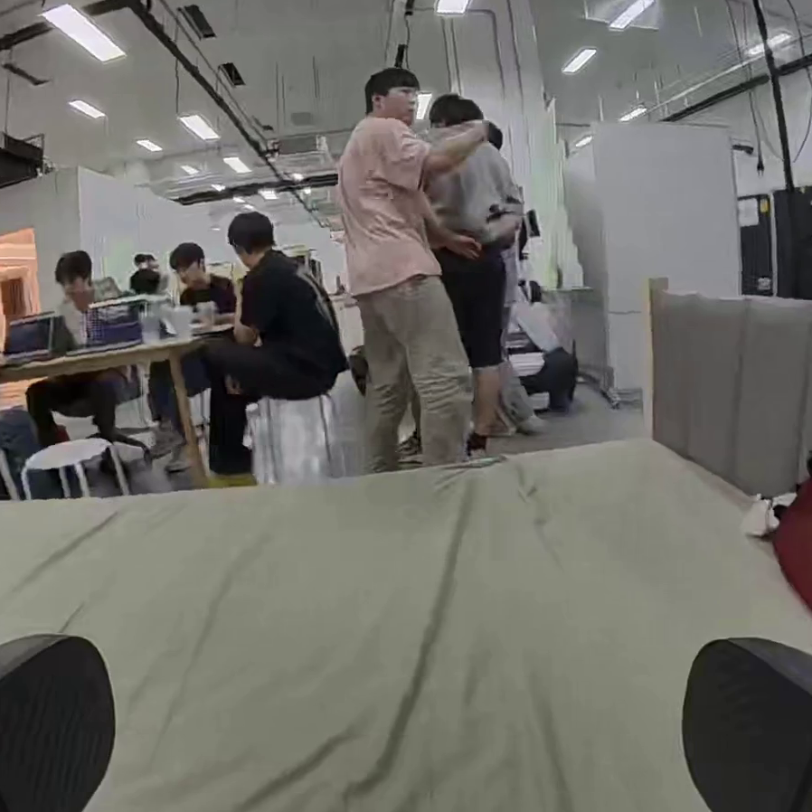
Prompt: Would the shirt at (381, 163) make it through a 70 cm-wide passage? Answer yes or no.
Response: Yes.

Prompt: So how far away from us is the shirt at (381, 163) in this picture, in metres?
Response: 1.741 m or so.

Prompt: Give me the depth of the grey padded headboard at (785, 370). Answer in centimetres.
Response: About 68.0 cm.

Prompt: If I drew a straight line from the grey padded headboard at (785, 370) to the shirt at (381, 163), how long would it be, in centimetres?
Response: Somewhere around 148.7 cm.

